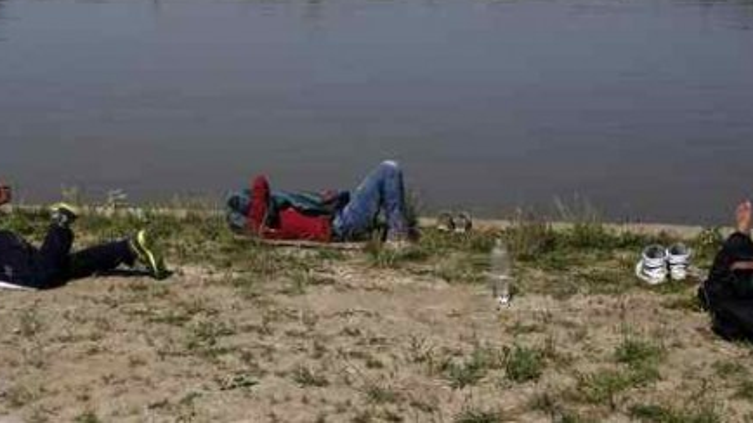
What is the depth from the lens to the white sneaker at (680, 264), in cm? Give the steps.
Opposite edges: (679, 242), (679, 280)
True span across the view ≈ 26.2 cm
Span in pixels = 280 - 242 = 38 px
Focal length ≈ 1190 px
Depth = focal length × true span / span in pixels = 1190 × 26.2 / 38 = 820.5 cm
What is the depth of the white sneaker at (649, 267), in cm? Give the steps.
Opposite edges: (652, 244), (652, 285)
True span across the view ≈ 28.5 cm
Span in pixels = 285 - 244 = 41 px
Depth = focal length × true span / span in pixels = 1190 × 28.5 / 41 = 827.2 cm
